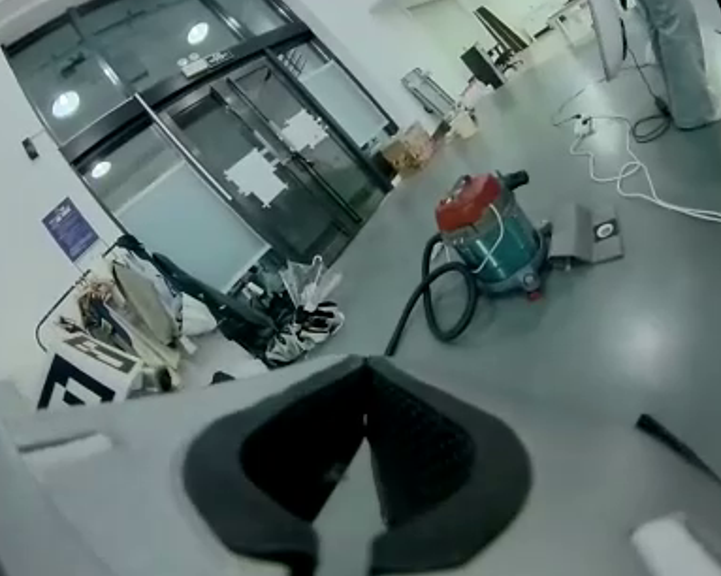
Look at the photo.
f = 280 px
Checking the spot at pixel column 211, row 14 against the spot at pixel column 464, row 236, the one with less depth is the spot at pixel column 464, row 236.
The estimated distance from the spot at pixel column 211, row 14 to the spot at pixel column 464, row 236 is 4.36 meters.
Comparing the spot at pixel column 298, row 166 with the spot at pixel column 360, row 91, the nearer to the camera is the spot at pixel column 298, row 166.
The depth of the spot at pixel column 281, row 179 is 2.90 meters.
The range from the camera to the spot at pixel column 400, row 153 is 3.33 meters.
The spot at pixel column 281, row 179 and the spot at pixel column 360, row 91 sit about 1.99 meters from each other.
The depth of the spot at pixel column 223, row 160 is 2.57 meters.
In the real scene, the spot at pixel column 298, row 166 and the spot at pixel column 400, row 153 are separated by 1.34 meters, point to point.
